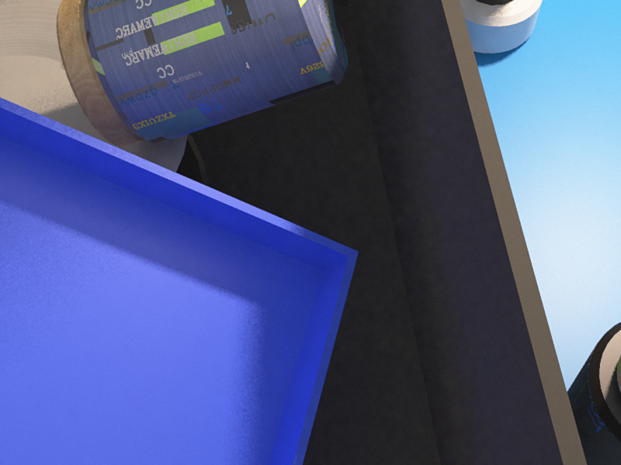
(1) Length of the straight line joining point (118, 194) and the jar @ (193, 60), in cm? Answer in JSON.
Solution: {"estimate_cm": 7.2}
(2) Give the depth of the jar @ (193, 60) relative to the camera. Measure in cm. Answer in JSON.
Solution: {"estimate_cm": 46.9}
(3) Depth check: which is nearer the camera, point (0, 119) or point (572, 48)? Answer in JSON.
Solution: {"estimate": "point (0, 119)"}
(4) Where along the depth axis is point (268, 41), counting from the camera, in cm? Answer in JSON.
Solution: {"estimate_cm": 46.3}
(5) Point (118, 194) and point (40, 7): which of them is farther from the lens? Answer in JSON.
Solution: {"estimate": "point (40, 7)"}
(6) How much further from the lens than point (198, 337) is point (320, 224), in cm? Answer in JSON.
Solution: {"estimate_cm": 14.9}
